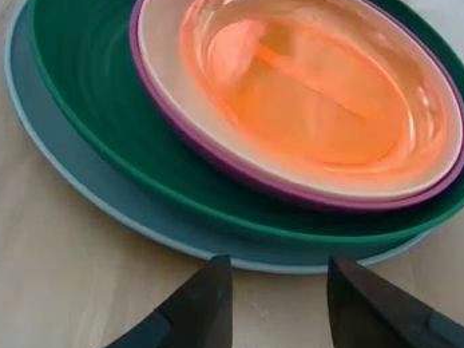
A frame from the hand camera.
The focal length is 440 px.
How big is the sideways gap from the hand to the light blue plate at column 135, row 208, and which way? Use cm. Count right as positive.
-5.1
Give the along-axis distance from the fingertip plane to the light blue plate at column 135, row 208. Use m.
0.064
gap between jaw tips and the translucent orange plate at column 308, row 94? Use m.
0.153
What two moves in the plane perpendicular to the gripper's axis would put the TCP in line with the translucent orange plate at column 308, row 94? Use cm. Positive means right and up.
[2.8, 3.2]
